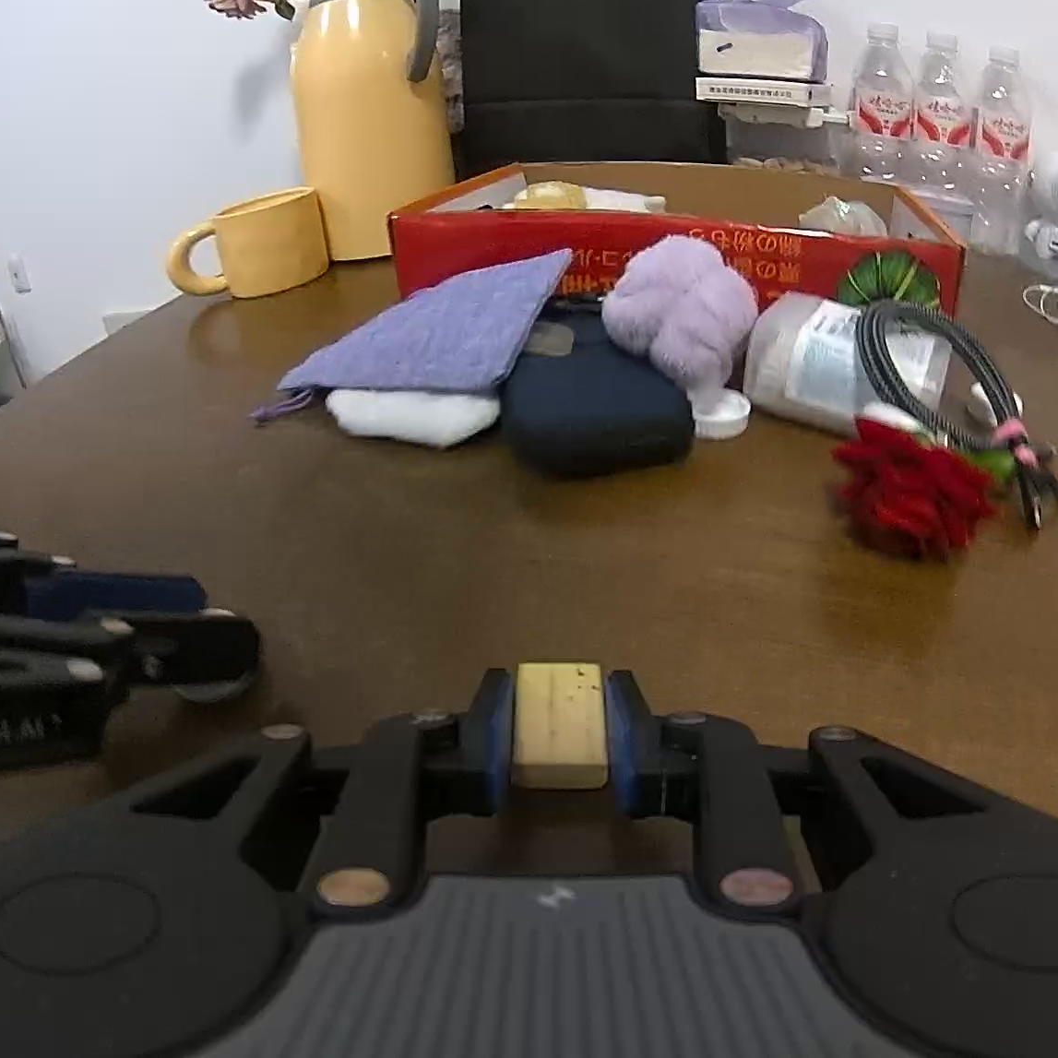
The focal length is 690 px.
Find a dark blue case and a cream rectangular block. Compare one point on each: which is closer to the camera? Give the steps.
Dark blue case: at (599, 413), depth ≈ 24.8 cm
Cream rectangular block: at (559, 722), depth ≈ 12.3 cm
Comparison: 12.3 < 24.8
Closer: cream rectangular block
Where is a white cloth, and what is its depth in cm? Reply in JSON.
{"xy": [410, 416], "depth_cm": 28.1}
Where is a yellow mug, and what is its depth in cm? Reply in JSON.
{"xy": [262, 243], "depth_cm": 47.8}
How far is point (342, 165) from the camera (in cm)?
49.5
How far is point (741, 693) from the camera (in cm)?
17.3
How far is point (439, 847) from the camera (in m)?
0.14
